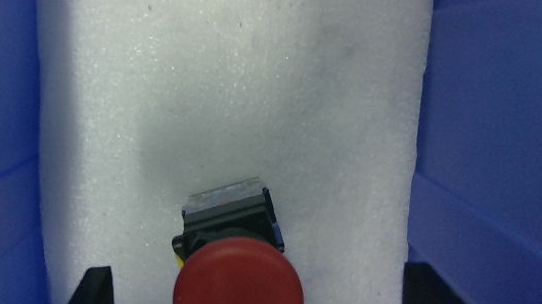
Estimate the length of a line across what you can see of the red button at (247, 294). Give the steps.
Real size ≈ 3.7 cm
Endpoints: (174, 294), (302, 294)
Size in pixels = 302 − 174 = 128 px
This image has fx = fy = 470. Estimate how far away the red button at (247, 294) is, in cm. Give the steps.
Distance = focal length × real size ÷ size in pixels = 470 × 3.7 ÷ 128 = 13.6 cm
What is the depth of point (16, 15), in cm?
19.3
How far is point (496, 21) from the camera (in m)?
0.160
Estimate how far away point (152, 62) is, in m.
0.206
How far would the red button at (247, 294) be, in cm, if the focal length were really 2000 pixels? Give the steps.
Distance = focal length × real size ÷ size in pixels = 2000 × 3.7 ÷ 128 = 57.8 cm
